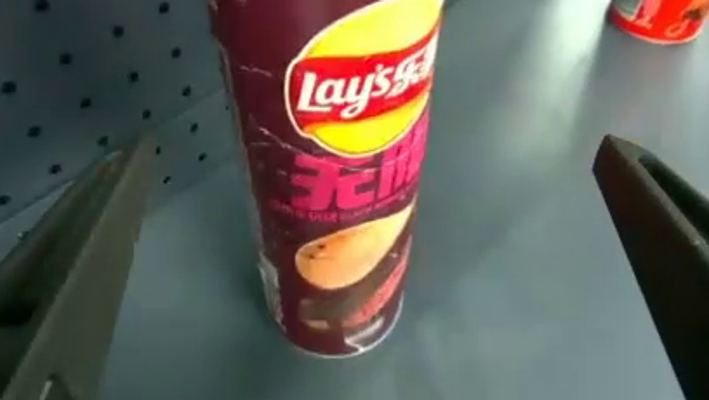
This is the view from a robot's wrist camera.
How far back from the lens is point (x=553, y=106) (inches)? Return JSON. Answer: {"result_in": 15.1}
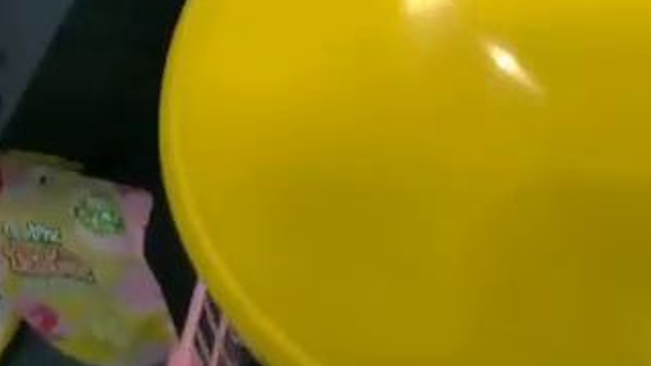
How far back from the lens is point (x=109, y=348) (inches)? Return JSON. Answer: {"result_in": 23.2}
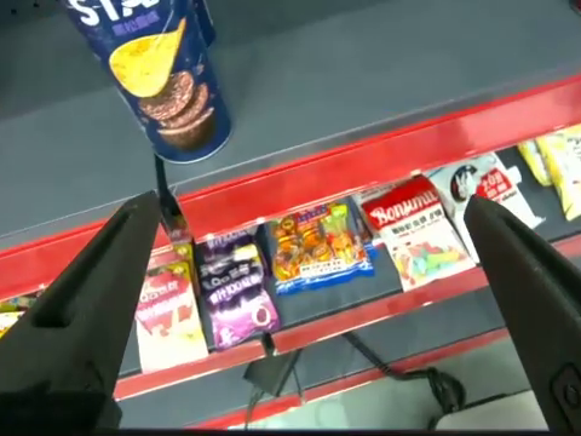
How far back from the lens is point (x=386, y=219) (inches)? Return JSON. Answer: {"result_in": 26.1}
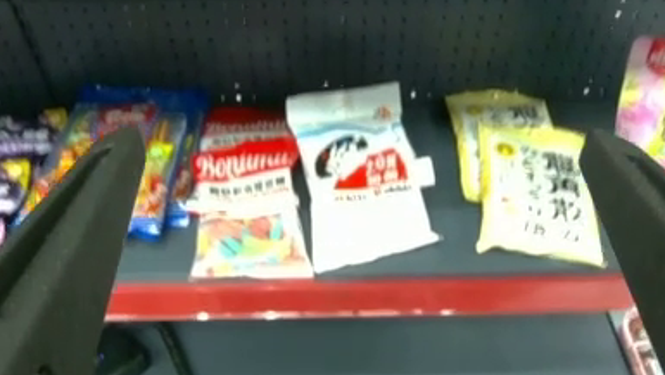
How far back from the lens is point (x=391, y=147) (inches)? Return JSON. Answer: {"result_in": 25.7}
